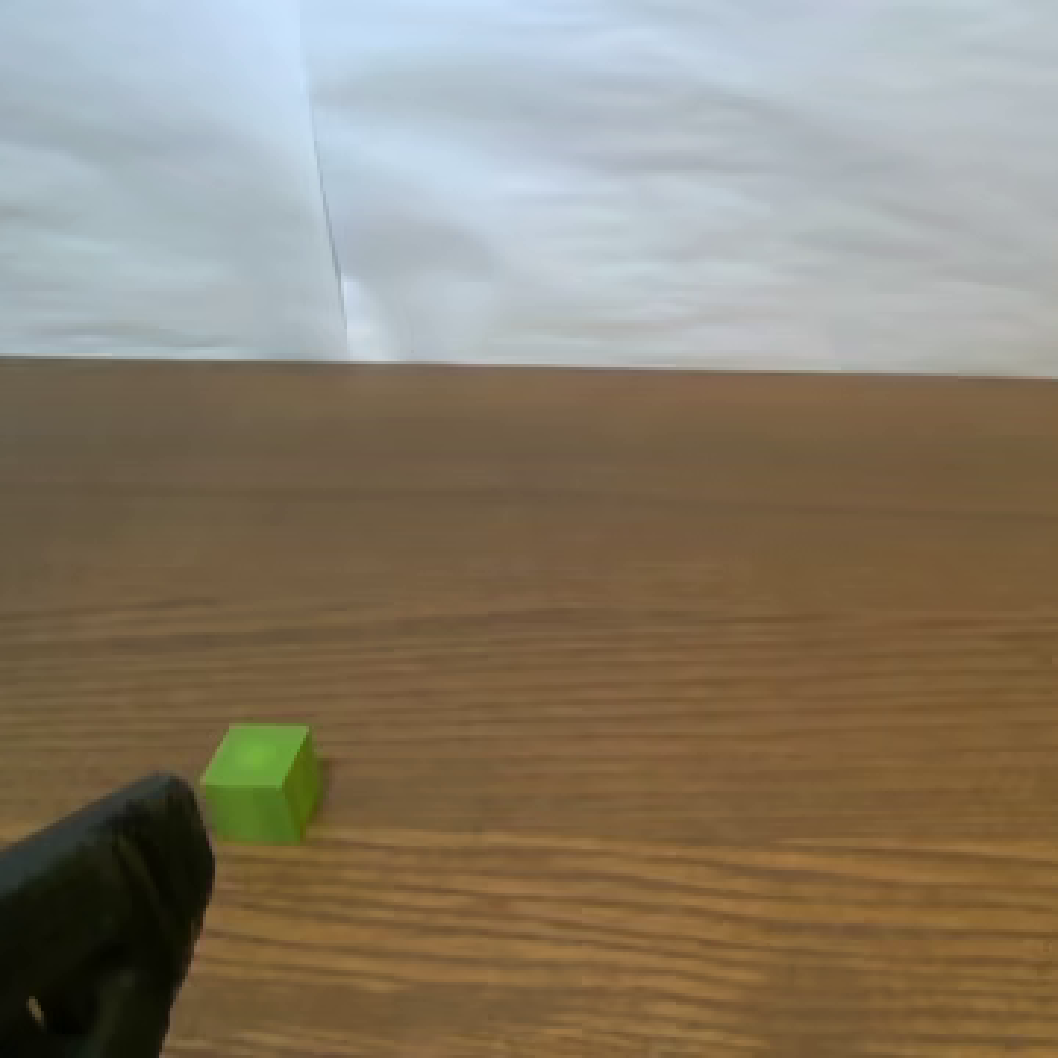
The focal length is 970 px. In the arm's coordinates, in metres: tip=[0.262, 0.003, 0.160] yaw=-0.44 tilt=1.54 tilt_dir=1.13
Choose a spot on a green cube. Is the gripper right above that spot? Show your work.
Green cube: at (260, 783)
Where the gripper would land: below the image
Gap right in the image ≈ -0.131 m
Gap up in the image ≈ 0.149 m
Image right, in the arm's axes = (cos(yaw), sin(yaw)) = (cos(-0.44), sin(-0.44)) = (0.905, -0.426)
Image up, in the arm's axes = (-sin(yaw), cos(yaw)) = (0.426, 0.905)
Move = gap right × image right + gap up × image up = -0.131 × (0.905, -0.426) + 0.149 × (0.426, 0.905) = (-0.055, 0.191) m
New position = tip + move = (0.262, 0.003) + (-0.055, 0.191) = (0.207, 0.194) m
Length of the move = √((-0.055)² + 0.191²) = 0.199 m
Lined up (within 0.02 m)? 0.199 ≥ 0.02, so no
